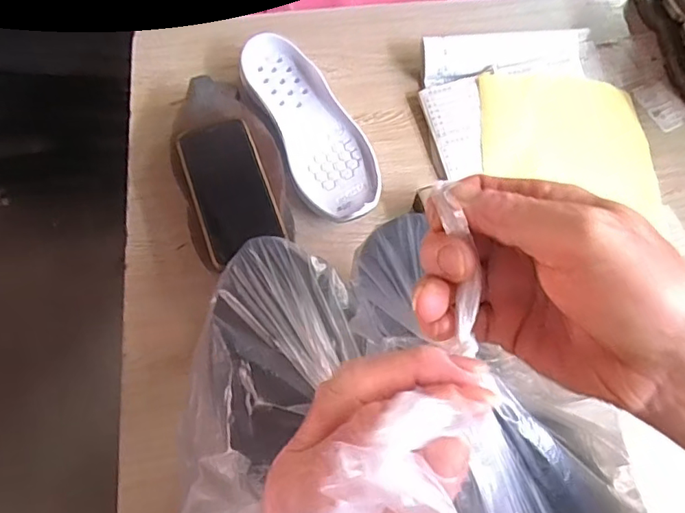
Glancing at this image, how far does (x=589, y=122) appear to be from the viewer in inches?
25.21

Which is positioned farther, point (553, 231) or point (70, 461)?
point (70, 461)

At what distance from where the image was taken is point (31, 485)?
1211mm

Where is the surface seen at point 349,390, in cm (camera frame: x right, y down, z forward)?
(0.3, 5.3, 21.3)

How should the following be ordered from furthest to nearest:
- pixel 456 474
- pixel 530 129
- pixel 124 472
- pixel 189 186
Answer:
pixel 530 129 > pixel 189 186 > pixel 124 472 > pixel 456 474

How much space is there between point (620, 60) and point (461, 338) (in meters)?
0.63

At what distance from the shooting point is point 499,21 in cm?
74.1

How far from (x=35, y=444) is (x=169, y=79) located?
39.12 inches

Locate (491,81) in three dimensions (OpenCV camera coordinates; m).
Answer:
(0.184, -0.215, 0.668)

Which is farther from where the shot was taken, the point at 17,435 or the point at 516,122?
the point at 17,435

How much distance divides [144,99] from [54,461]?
96.0cm

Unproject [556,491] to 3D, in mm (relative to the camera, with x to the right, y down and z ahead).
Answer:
(95, 105, 242)

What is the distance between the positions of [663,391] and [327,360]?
0.507ft

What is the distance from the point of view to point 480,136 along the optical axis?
0.65m

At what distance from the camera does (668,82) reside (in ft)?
2.28

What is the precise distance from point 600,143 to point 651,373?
0.49 metres

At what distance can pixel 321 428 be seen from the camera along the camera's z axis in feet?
0.70

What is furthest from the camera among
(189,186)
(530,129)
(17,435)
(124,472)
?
(17,435)

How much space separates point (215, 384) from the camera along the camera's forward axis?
0.32 meters

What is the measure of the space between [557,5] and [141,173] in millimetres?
591

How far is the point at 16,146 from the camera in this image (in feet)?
3.38

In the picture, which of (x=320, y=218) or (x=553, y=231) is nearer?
(x=553, y=231)

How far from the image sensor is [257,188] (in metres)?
0.58
